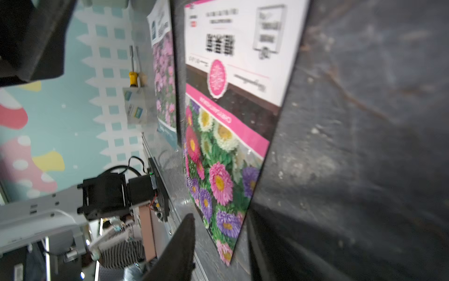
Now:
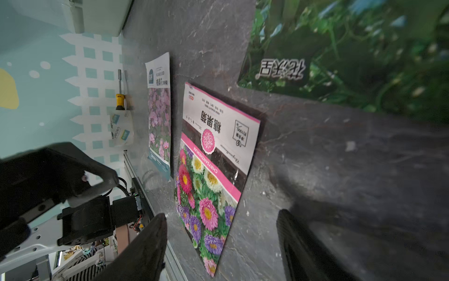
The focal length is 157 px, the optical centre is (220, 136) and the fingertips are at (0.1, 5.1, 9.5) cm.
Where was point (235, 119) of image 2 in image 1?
[257, 7]
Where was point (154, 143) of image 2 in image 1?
[161, 110]
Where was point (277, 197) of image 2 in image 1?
[349, 130]
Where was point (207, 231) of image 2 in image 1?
[220, 207]
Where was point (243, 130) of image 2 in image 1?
[274, 21]
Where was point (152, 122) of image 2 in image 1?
[157, 87]
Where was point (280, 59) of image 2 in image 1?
out of view
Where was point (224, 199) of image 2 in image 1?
[241, 158]
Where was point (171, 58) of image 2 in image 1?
out of view
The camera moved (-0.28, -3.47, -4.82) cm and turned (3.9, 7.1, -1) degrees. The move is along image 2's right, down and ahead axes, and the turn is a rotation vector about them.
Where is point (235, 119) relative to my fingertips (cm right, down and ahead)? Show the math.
Same point in image 1: (257, 7)
Lens distortion: small
With the camera's turn undone = (257, 7) rotated by (-3.9, -7.1, 1) degrees = (238, 27)
Parallax in y = 27 - 119 = -92 px
Pixels from centre = 27 - 136 = -109 px
Depth = (focal length · move down - pixels from centre · move ahead) / parallax = (157 · (-3.47) - (-109) · (-4.82)) / (-92) = (-544.79 - 525.38) / (-92) = -1070.17 / (-92) = 11.6 cm
Right of the camera = (x - centre x) · depth / focal length = (235 - 220) · 11.6 / 157 = 1.1 cm
Down from the camera = (y - centre y) · depth / focal length = (119 - 136) · 11.6 / 157 = -1.3 cm
From the fingertips = (right, down, depth) - fingertips = (1.1, -1.3, 11.6) - (0.1, 5.1, 9.5) = (1.0, -6.4, 2.1) cm
Would the fingertips close on that exact spot? no
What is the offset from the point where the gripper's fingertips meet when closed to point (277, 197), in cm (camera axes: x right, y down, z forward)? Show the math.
Same point in image 1: (349, 130)
Lens distortion: small
With the camera's turn undone = (349, 130) rotated by (-3.9, -7.1, 1) degrees = (319, 143)
Parallax in y = 143 - 197 = -54 px
Pixels from centre = 143 - 136 = 7 px
Depth = (focal length · move down - pixels from centre · move ahead) / parallax = (157 · (-3.47) - 7 · (-4.82)) / (-54) = (-544.79 - (-33.74)) / (-54) = -511.05 / (-54) = 9.5 cm
Right of the camera ≈ 3.4 cm
Down from the camera ≈ 3.5 cm
From the fingertips = (right, down, depth) - fingertips = (3.4, 3.5, 9.5) - (0.1, 5.1, 9.5) = (3.3, -1.6, 0.0) cm
Would the fingertips close on that exact spot? maybe
